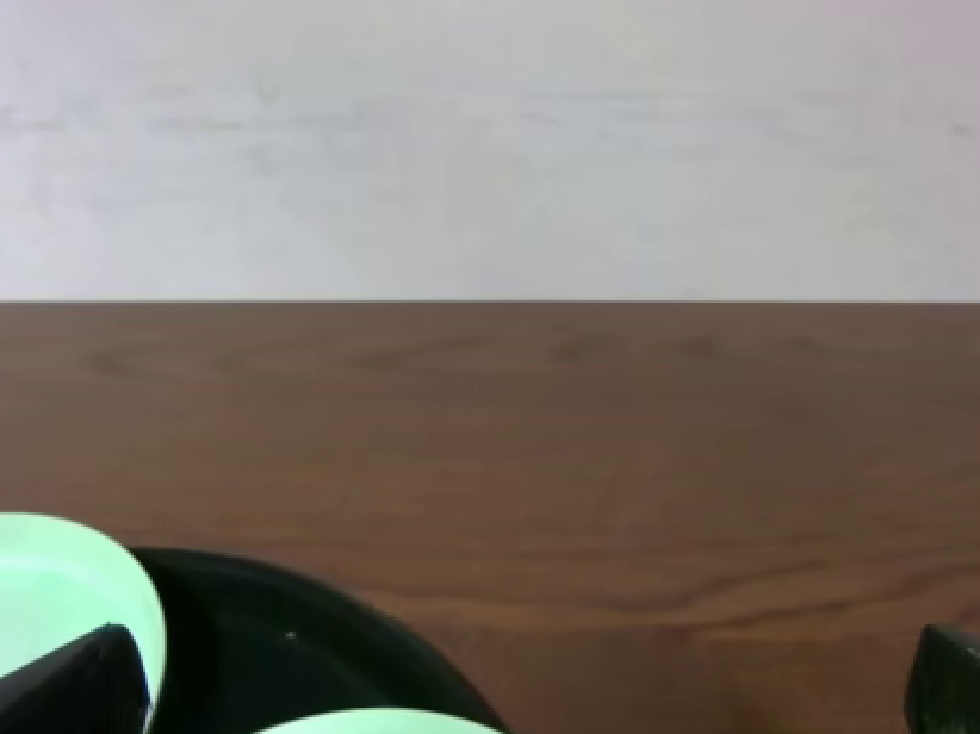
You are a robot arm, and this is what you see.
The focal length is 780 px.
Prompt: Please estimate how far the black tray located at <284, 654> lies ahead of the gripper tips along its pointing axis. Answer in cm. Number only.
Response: 16.9

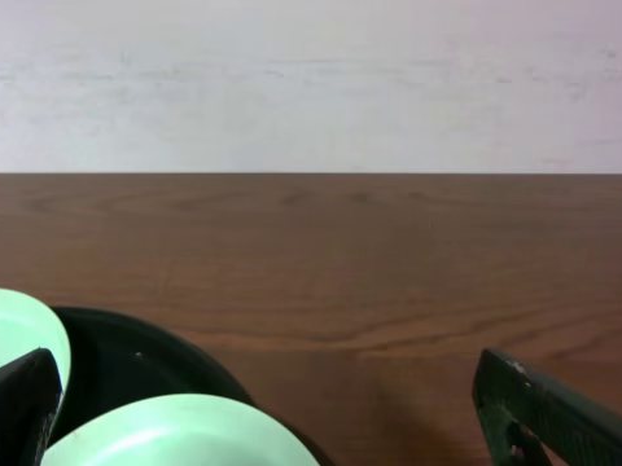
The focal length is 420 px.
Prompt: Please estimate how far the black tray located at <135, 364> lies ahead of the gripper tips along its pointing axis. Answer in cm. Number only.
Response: 16.9

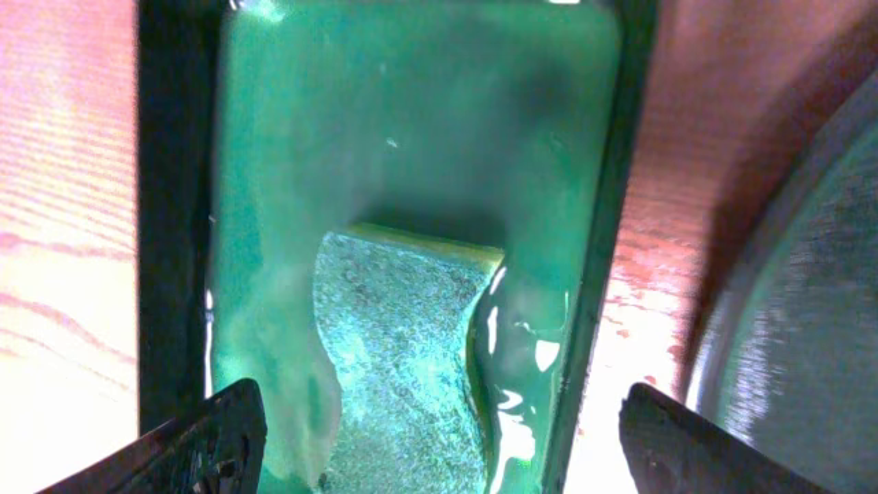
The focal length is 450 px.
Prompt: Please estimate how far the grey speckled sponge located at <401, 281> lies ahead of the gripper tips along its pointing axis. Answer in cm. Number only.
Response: 7.1

